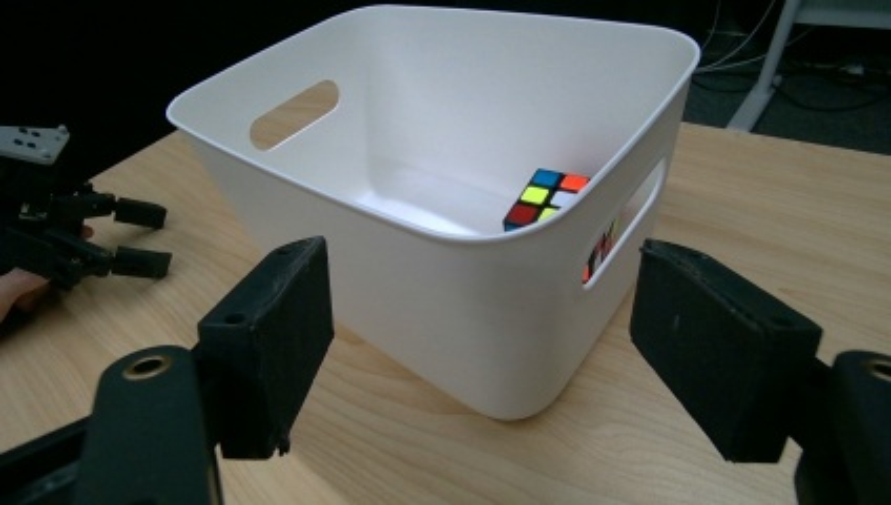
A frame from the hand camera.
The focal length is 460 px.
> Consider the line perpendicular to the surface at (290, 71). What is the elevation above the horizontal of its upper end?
Approx. 4°
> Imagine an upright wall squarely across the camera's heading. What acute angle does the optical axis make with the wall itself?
Approx. 46°
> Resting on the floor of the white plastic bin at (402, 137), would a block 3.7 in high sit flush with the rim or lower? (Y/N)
Y
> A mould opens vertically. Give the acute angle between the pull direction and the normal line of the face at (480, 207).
Approx. 3°
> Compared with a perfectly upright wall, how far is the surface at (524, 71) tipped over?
Approx. 5°
